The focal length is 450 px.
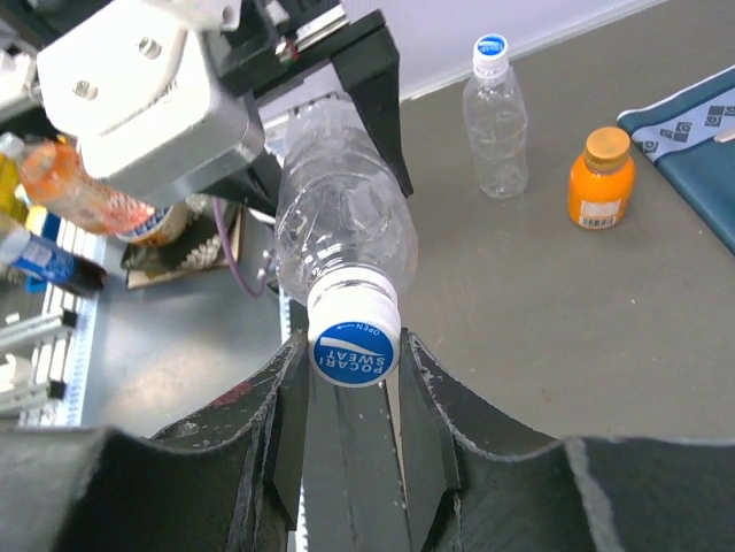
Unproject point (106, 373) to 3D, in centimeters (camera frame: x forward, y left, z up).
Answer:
(67.8, 39.7, -14.2)

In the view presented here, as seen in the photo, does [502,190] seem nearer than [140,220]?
Yes

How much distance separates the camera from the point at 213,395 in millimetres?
601

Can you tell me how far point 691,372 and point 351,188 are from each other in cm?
43.2

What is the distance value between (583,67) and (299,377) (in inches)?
26.94

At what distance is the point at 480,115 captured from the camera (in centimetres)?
46.0

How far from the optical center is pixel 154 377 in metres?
0.64

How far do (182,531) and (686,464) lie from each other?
0.04 metres

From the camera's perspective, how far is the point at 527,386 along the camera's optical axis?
1.575ft

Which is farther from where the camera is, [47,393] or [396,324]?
[47,393]

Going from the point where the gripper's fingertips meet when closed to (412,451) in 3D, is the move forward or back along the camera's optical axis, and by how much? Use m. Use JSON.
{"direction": "back", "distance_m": 0.054}

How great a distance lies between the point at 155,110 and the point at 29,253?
690 mm

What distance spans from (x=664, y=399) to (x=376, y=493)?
30.7 centimetres

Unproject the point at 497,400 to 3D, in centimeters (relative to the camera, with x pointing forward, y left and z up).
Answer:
(48.4, -14.1, -13.0)

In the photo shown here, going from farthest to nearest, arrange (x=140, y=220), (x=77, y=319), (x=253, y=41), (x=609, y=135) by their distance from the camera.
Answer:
(x=77, y=319)
(x=140, y=220)
(x=609, y=135)
(x=253, y=41)

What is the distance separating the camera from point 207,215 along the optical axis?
0.71 meters

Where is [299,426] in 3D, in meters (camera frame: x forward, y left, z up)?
(0.098, 0.015, -0.032)

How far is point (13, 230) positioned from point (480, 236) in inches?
25.50

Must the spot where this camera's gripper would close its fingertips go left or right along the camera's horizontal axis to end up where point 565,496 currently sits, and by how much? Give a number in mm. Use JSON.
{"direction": "right", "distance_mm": 18}

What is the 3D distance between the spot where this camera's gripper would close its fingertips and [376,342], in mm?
18

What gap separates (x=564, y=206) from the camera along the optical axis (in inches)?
21.53

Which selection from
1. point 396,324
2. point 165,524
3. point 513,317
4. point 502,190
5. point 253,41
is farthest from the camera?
point 502,190

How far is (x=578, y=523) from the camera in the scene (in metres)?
0.03

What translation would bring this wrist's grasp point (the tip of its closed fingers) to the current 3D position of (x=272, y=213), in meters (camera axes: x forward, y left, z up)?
(0.084, 0.045, 0.054)

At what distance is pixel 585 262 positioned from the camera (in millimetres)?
512

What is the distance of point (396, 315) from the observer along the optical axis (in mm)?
142

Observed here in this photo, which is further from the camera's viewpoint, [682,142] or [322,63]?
[682,142]
